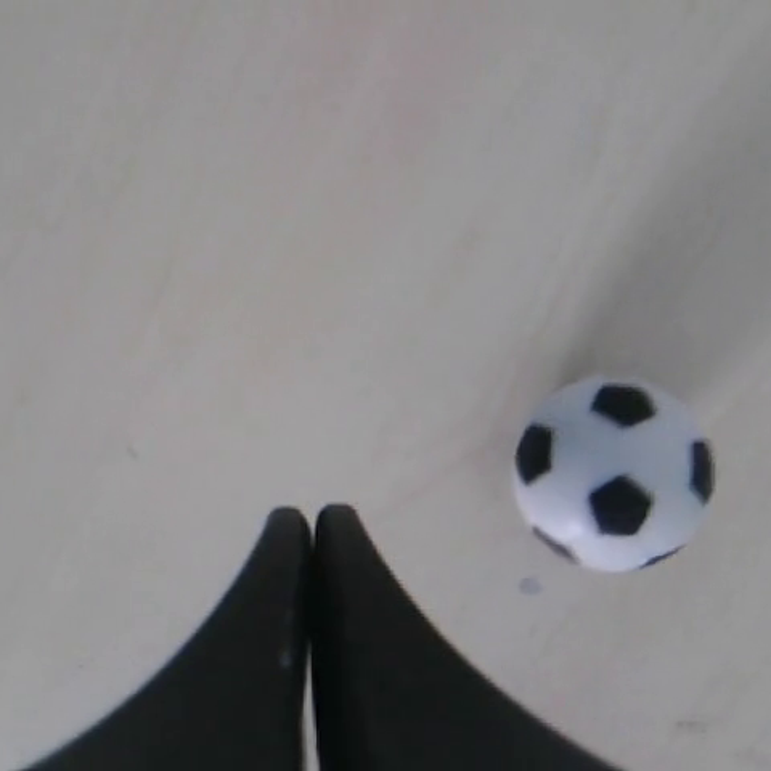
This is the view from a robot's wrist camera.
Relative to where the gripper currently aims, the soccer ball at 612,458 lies 2.0 inches to the right and 0.3 inches up.
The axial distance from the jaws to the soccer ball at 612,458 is 0.7 inches.
